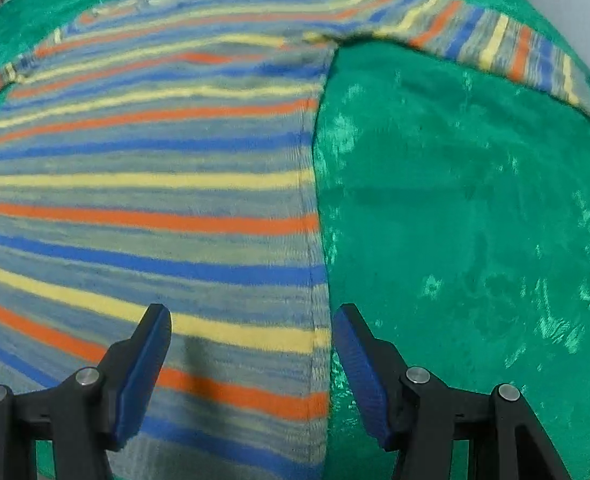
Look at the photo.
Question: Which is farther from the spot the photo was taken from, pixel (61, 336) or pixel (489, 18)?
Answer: pixel (489, 18)

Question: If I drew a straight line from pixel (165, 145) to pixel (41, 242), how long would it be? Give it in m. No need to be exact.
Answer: 0.11m

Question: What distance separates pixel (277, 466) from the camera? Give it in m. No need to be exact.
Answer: 0.12m

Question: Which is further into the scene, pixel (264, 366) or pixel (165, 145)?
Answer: pixel (165, 145)

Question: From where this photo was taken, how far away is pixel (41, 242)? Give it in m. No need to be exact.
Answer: 0.17m

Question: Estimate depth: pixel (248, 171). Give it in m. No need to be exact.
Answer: 0.18m

